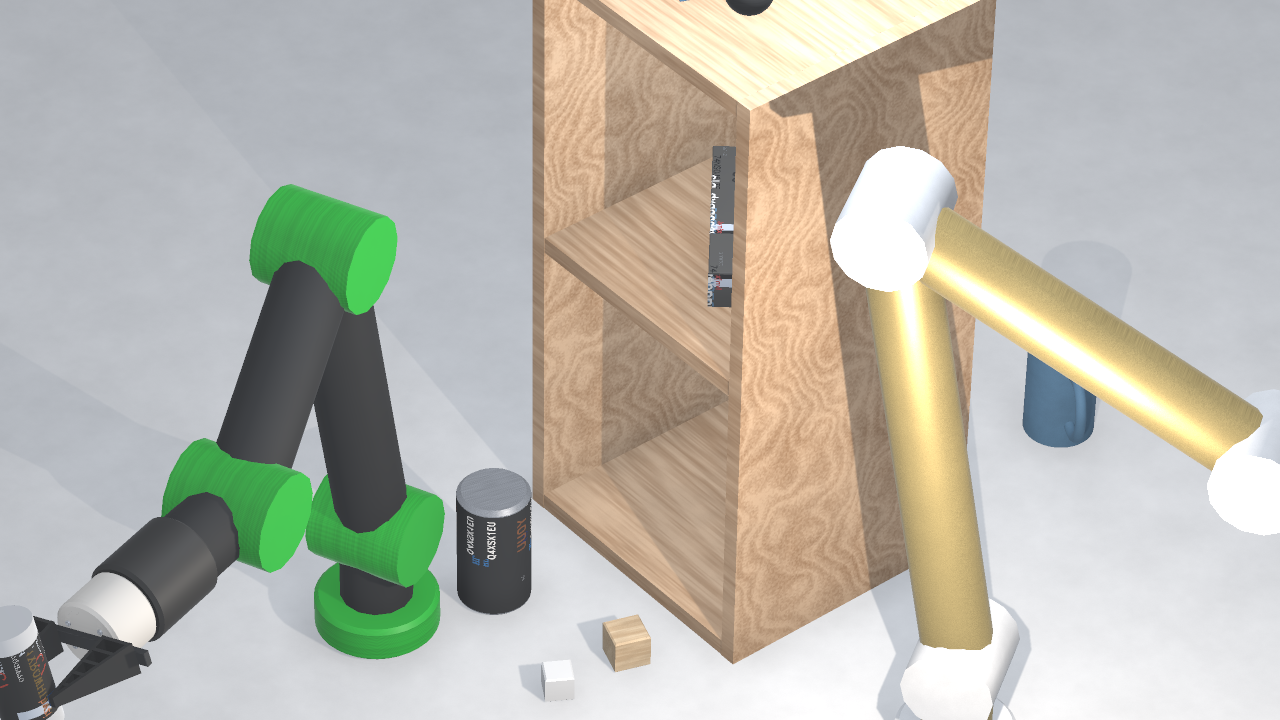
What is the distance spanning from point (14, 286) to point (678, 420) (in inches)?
26.30

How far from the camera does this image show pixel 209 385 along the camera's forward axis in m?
5.091

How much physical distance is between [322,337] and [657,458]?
61.9cm

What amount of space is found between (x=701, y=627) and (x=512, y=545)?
0.183 meters

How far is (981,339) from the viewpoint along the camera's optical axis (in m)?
5.158

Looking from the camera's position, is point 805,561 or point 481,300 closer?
point 805,561

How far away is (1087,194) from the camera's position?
5.335 meters

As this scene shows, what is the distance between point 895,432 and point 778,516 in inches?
10.91

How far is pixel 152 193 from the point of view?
5.318 meters

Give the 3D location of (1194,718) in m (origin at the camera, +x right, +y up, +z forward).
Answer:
(0.483, -0.312, 4.753)

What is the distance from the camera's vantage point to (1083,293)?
5.214 metres

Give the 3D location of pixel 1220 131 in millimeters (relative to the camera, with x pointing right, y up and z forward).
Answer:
(576, 227, 5418)

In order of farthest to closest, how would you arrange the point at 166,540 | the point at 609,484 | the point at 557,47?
the point at 609,484, the point at 557,47, the point at 166,540

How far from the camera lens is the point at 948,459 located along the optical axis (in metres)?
4.487

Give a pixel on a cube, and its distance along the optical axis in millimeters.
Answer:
[626,643], 4772 millimeters

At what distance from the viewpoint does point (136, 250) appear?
524.8 cm

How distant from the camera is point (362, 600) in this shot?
15.698 ft

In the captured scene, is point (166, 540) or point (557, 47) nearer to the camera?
point (166, 540)
